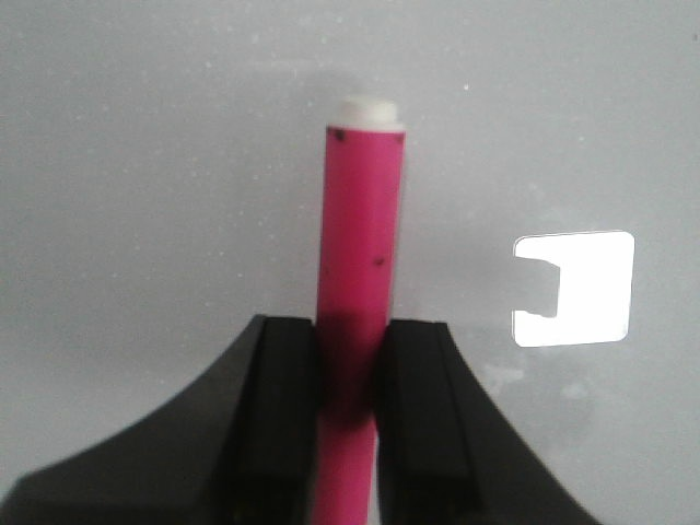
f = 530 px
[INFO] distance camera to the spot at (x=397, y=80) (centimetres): 13
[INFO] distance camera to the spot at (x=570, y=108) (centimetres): 13
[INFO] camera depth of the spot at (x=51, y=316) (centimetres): 14
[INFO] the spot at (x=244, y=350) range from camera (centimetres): 10
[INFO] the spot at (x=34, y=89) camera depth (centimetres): 13
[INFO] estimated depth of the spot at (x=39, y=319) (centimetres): 14
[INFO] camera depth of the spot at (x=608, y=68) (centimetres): 13
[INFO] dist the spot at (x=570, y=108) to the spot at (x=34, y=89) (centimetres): 13
